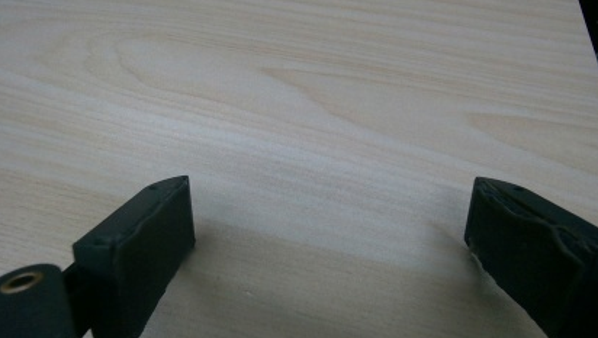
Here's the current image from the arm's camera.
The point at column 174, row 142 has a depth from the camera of 4.6 in.
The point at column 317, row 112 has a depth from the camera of 4.9 in.
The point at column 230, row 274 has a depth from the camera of 3.7 in.
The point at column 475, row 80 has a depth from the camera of 5.3 in.
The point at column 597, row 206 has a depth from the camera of 4.2 in.
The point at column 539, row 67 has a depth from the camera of 5.5 in.
